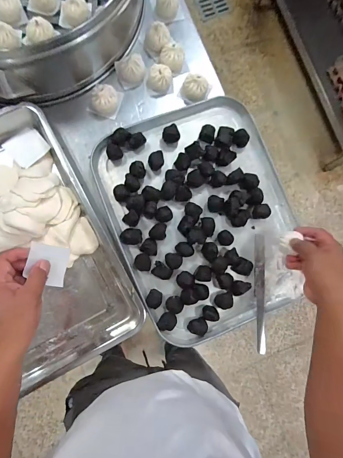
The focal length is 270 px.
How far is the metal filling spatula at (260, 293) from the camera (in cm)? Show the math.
Edge pixels: (259, 233), (260, 354)
True span ≈ 24.7 cm
Span in the image = √((260 − 259)² + (354 − 233)²) = 121 px
Distance = focal length × true span ÷ span in the image = 270 × 24.7 ÷ 121 = 55.1 cm
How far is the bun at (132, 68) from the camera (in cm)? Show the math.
Edge pixels: (125, 57), (138, 86)
True span ≈ 6.7 cm
Span in the image = √((138 − 125)² + (86 − 57)²) = 32 px
Distance = focal length × true span ÷ span in the image = 270 × 6.7 ÷ 32 = 56.5 cm
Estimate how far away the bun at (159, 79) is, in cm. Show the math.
Edge pixels: (159, 63), (159, 95)
True span ≈ 6.6 cm
Span in the image = 95 − 63 = 32 px
Distance = focal length × true span ÷ span in the image = 270 × 6.6 ÷ 32 = 55.7 cm
